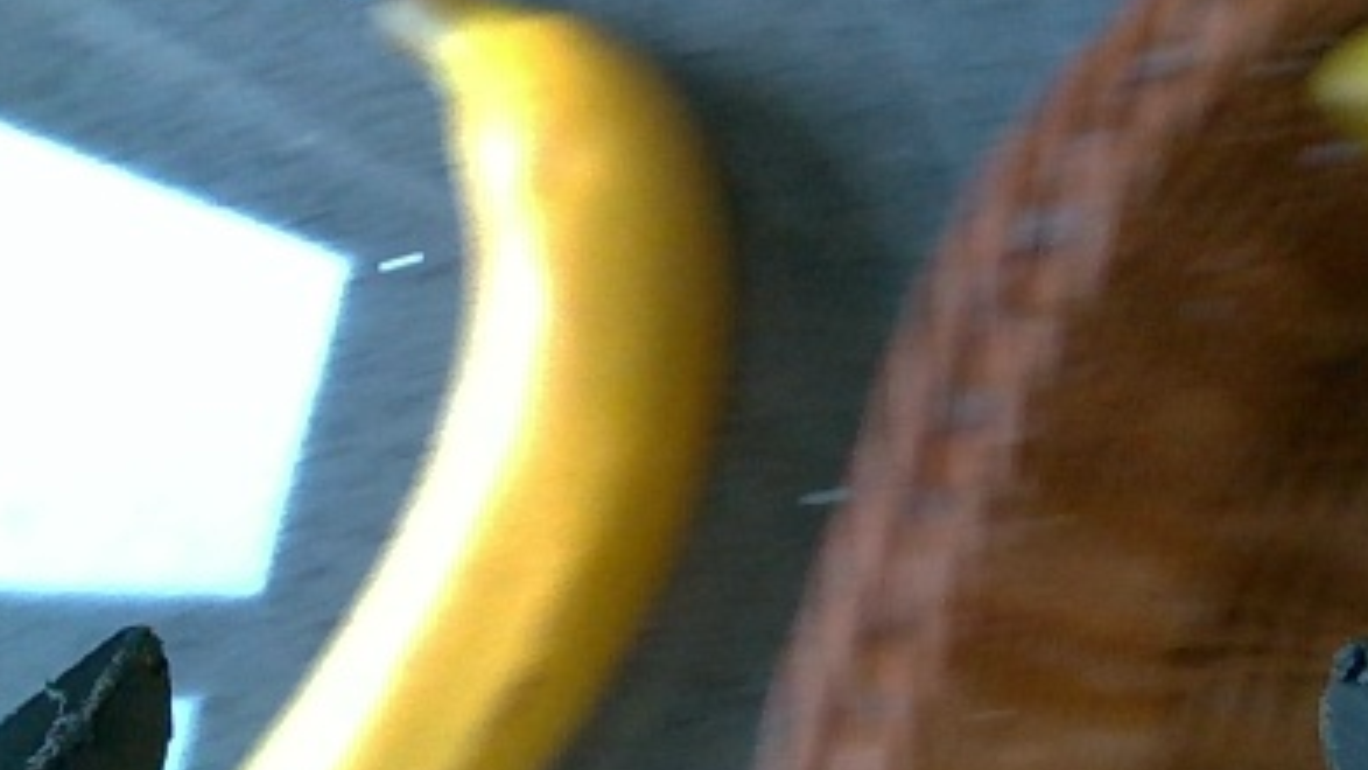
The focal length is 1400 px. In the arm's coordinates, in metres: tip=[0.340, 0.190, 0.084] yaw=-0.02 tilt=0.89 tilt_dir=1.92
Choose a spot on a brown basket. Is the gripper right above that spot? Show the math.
Brown basket: pixel (1198, 435)
Going straight down, the gripper lands at: (938, 714)
Gap right in the picture: about 0.030 m
Gap up in the picture: about 0.038 m
Picture right, in the arm's axes = (cos(yaw), sin(yaw)) = (cos(-0.02), sin(-0.02)) = (1.000, -0.020)
Picture up, in the arm's axes = (-sin(yaw), cos(yaw)) = (0.020, 1.000)
Move = gap right * picture right + gap up * picture up = 0.030 * (1.000, -0.020) + 0.038 * (0.020, 1.000) = (0.031, 0.037) m
New position = tip + move = (0.340, 0.190) + (0.031, 0.037) = (0.371, 0.227) m
Distance to move = sqrt(0.031^2 + 0.037^2) = 0.048 m
Lined up (within 0.02 m)? 0.048 >= 0.02, so no
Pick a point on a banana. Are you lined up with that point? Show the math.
Banana: pixel (481, 642)
Going straight down, the gripper lands at: (938, 714)
Gap right in the picture: about -0.072 m
Gap up in the picture: about 0.012 m
Picture right, in the arm's axes = (cos(yaw), sin(yaw)) = (cos(-0.02), sin(-0.02)) = (1.000, -0.020)
Picture up, in the arm's axes = (-sin(yaw), cos(yaw)) = (0.020, 1.000)
Move = gap right * picture right + gap up * picture up = -0.072 * (1.000, -0.020) + 0.012 * (0.020, 1.000) = (-0.072, 0.013) m
New position = tip + move = (0.340, 0.190) + (-0.072, 0.013) = (0.268, 0.203) m
Distance to move = sqrt((-0.072)^2 + 0.013^2) = 0.073 m
Lined up (within 0.02 m)? 0.073 >= 0.02, so no
